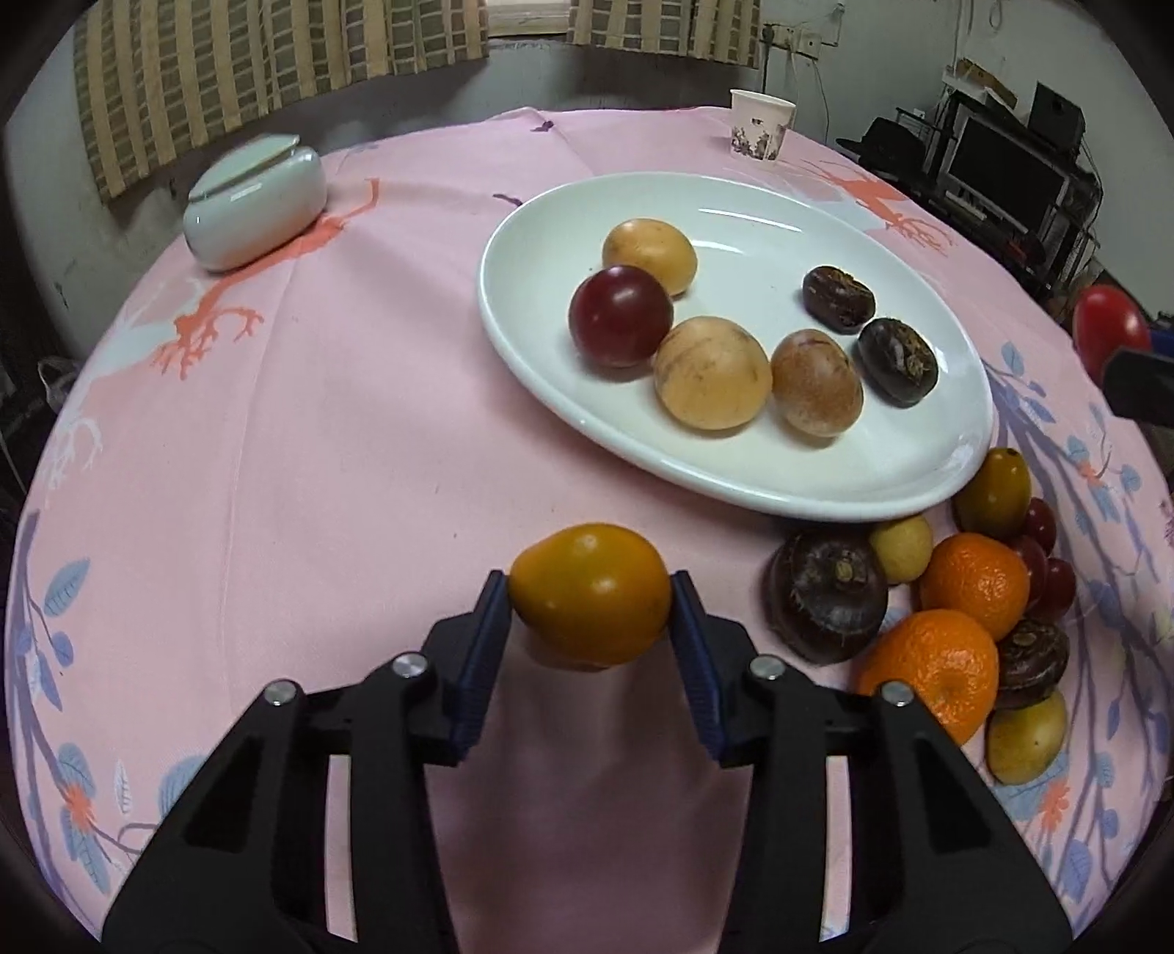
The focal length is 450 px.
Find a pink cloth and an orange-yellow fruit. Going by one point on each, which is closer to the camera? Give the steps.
Pink cloth: at (294, 441), depth ~ 15.8 cm
Orange-yellow fruit: at (588, 595), depth ~ 10.0 cm
Compare the depths: 10.0 < 15.8
Closer: orange-yellow fruit
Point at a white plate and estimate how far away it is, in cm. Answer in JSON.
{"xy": [742, 221], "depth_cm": 25.3}
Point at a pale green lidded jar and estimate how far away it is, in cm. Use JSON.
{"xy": [254, 199], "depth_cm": 22.6}
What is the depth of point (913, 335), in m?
0.168
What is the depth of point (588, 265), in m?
0.220
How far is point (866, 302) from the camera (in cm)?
19.1
